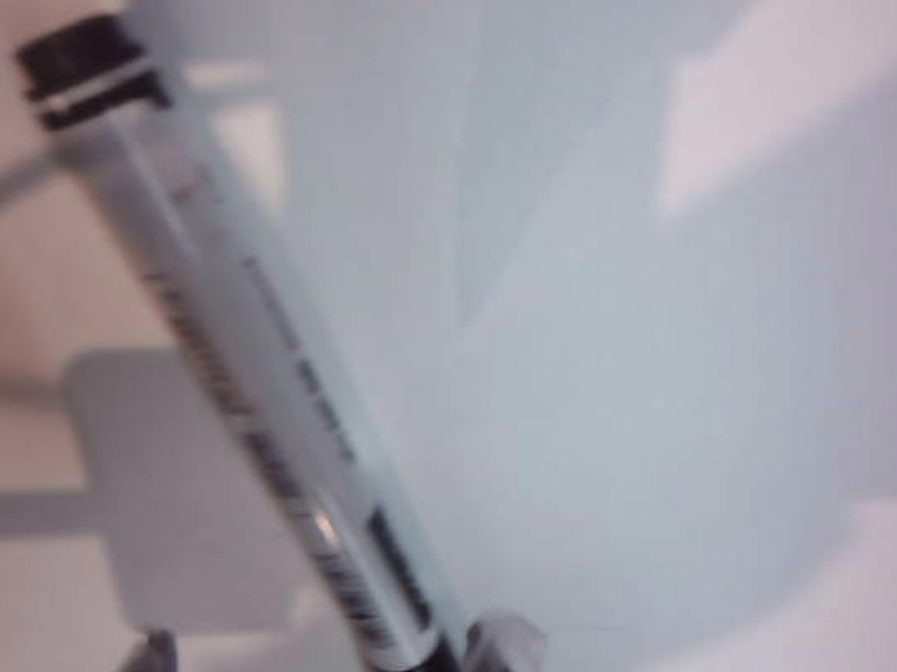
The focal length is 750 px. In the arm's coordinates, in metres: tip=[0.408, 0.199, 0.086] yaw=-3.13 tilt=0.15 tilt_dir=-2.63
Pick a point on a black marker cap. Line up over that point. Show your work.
Black marker cap: pixel (64, 59)
Spot straight below the gripper: (317, 443)
Offset right in the image ≈ -0.029 m
Offset up in the image ≈ 0.063 m
Image right, in the arm's axes = (cos(yaw), sin(yaw)) = (cos(-3.13), sin(-3.13)) = (-1.000, -0.012)
Image up, in the arm's axes = (-sin(yaw), cos(yaw)) = (0.012, -1.000)
Move = offset right × image right + offset up × image up = -0.029 × (-1.000, -0.012) + 0.063 × (0.012, -1.000) = (0.030, -0.063) m
Target = tip + move = (0.408, 0.199) + (0.030, -0.063) = (0.438, 0.136) m
Length of the move = √(0.030² + (-0.063)²) = 0.070 m
Lined up before the move (within 0.02 m)? 0.070 ≥ 0.02, so no
